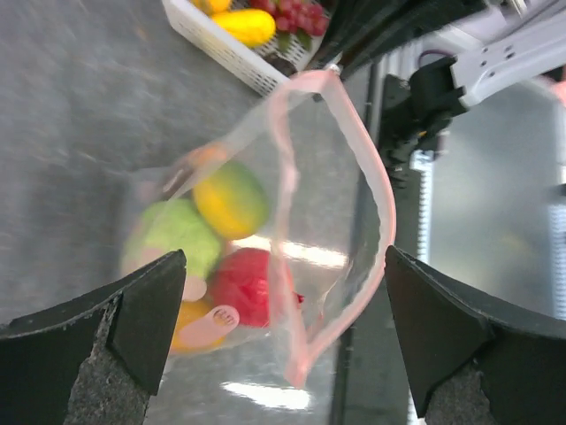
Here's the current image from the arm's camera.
With the gripper as reference, the round sticker @ (x=221, y=316) sits to the left.
Looking down the gripper's axis, the fingertips are behind the round sticker @ (x=221, y=316) by 4.2 cm.
